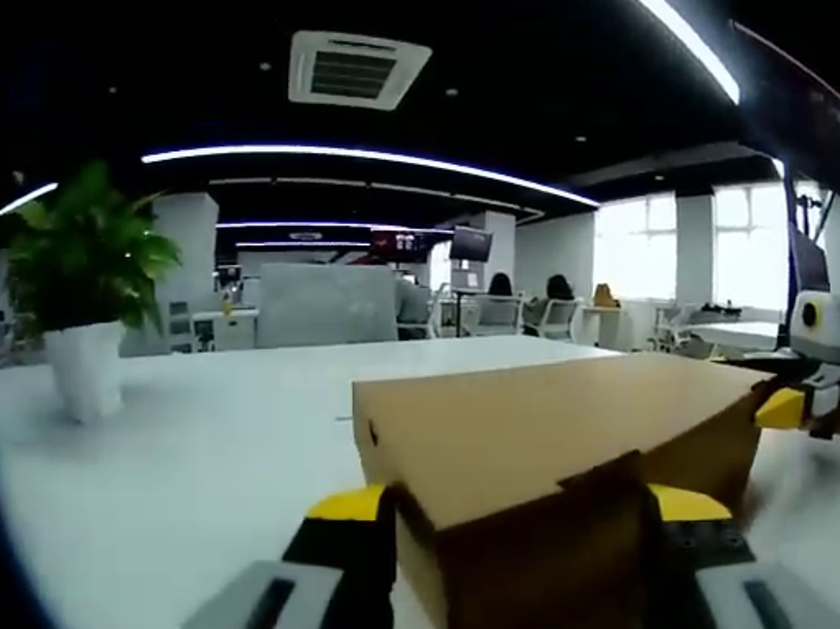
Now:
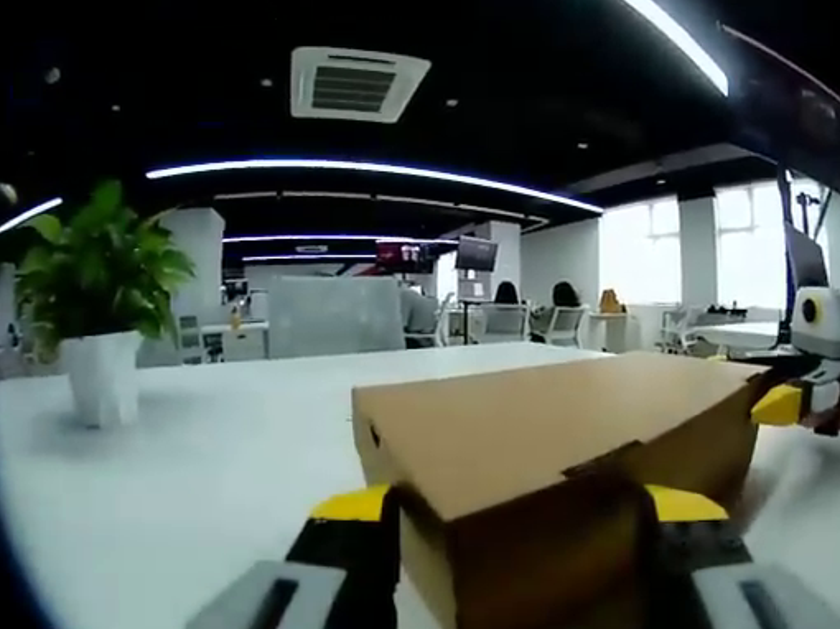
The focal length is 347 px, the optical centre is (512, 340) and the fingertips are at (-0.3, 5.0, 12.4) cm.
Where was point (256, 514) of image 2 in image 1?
[248, 512]
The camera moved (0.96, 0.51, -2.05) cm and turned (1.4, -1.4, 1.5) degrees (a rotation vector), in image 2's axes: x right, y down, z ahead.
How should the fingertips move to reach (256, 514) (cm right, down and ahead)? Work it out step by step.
Same point in image 1: (248, 512)
Lens distortion: too large to triangulate
Depth ~ 17.8 cm
Right of the camera ~ -18.9 cm
Down from the camera ~ 12.8 cm
Offset = (right, down, depth) - fingertips = (-18.9, 12.8, 17.8) - (-0.3, 5.0, 12.4) = (-18.6, 7.8, 5.4) cm
Between the fingers? no
